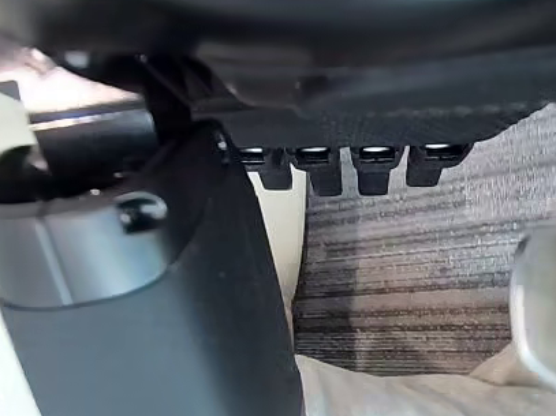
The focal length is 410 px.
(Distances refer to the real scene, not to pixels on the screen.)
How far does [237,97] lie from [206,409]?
1.85 inches

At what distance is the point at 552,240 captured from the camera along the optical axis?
71mm

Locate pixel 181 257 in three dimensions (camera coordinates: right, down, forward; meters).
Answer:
(-0.012, 0.007, 0.055)

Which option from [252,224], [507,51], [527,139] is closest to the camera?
[507,51]

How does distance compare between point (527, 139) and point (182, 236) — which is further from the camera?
point (527, 139)

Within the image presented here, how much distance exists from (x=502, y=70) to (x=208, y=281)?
1.89 inches

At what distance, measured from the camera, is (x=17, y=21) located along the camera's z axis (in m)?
0.053

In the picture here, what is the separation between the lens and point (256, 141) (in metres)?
0.083

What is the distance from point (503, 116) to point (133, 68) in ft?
0.201

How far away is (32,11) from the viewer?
52 mm

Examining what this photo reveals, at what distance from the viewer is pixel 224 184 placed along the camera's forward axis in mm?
65

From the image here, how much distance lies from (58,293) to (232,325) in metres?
0.023

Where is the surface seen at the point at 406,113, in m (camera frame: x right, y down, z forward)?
(0.022, -0.016, 0.069)

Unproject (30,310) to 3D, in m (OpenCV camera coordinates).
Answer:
(-0.031, 0.013, 0.056)

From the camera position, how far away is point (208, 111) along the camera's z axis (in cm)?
6.9

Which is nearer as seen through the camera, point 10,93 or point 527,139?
point 10,93

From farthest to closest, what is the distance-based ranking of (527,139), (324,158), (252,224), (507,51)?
(527,139), (324,158), (252,224), (507,51)

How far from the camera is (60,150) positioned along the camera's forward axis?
0.191 feet

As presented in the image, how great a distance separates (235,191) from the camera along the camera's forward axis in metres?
0.068

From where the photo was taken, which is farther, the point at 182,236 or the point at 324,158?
the point at 324,158

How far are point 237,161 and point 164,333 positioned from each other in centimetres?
3.0

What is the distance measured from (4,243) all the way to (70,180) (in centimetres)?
1.1

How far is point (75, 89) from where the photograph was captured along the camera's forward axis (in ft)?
0.182
